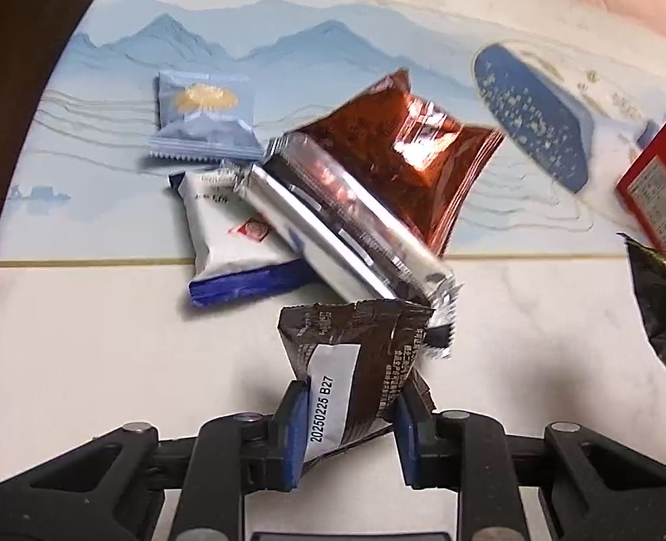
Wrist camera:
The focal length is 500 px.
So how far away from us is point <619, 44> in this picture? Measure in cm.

Roughly 55.6 cm.

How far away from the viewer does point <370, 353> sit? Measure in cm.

Roughly 12.8 cm.

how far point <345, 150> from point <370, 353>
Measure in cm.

Roughly 14.2 cm.

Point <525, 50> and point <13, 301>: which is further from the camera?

Point <525, 50>.

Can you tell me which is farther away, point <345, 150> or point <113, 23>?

Point <113, 23>.

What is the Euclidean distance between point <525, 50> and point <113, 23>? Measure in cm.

Roughly 37.6 cm.

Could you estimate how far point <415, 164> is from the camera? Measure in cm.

Roughly 23.6 cm.

